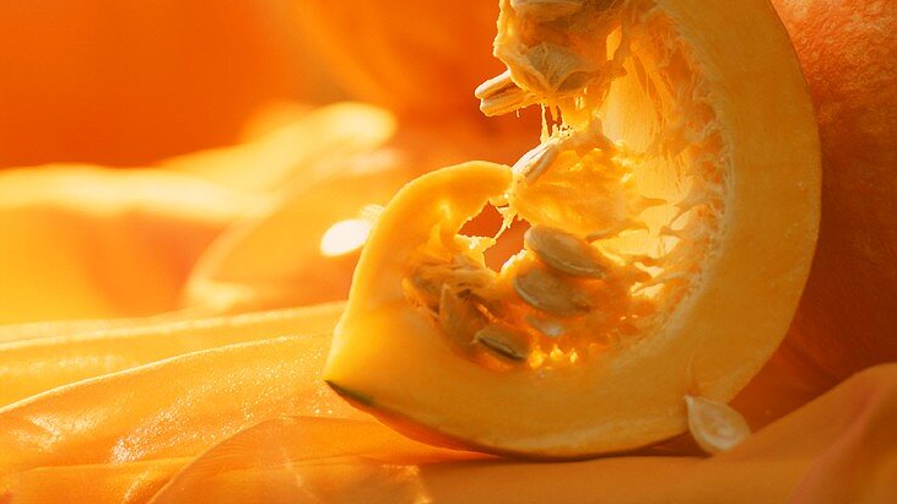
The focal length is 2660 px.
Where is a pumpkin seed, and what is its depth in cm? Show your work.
Location: (566, 252)
Edge pixels: (525, 233), (608, 274)
Size in pixels = √((608 − 525)² + (274 − 233)²) = 93 px
Real size ≈ 2.1 cm
Depth = focal length × real size / size in pixels = 2660 × 2.1 / 93 = 60.1 cm
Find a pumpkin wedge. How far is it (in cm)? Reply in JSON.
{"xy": [616, 155], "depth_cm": 63.3}
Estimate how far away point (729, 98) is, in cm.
62.2
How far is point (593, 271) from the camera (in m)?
0.615
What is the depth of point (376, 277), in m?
0.622
